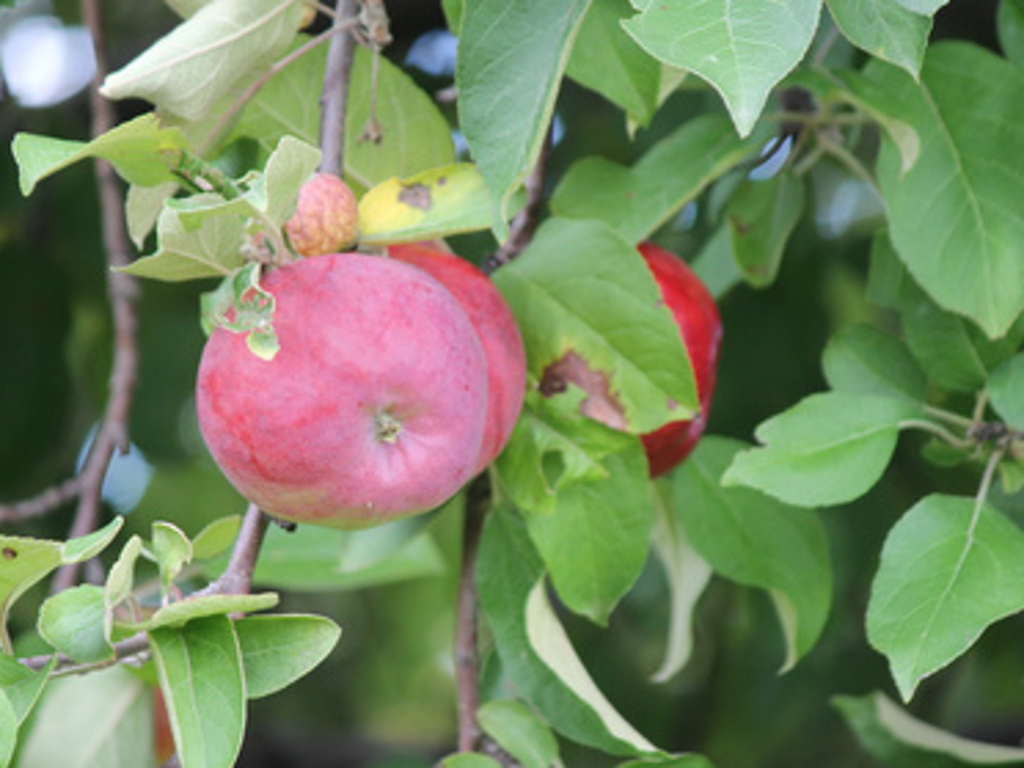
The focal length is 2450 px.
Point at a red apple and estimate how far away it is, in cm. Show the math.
Position in the image: (348, 395)
Edges: (213, 455), (477, 337)
Apparent span = sqrt((477 - 213)^2 + (455 - 337)^2) = 289 px
True span ≈ 6.7 cm
Depth = focal length * true span / apparent span = 2450 * 6.7 / 289 = 56.8 cm
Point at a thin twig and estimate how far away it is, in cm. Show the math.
Position in the image: (469, 617)
Edges: (463, 750), (480, 477)
Apparent span = sqrt((480 - 463)^2 + (750 - 477)^2) = 274 px
True span ≈ 7.6 cm
Depth = focal length * true span / apparent span = 2450 * 7.6 / 274 = 68.0 cm
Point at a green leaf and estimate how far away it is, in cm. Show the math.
Position in the image: (970, 183)
Edges: (945, 42), (995, 337)
Apparent span = sqrt((995 - 945)^2 + (337 - 42)^2) = 299 px
True span ≈ 8.1 cm
Depth = focal length * true span / apparent span = 2450 * 8.1 / 299 = 66.4 cm
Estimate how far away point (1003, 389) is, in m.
0.65
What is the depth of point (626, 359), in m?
0.64
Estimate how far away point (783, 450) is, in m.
0.63
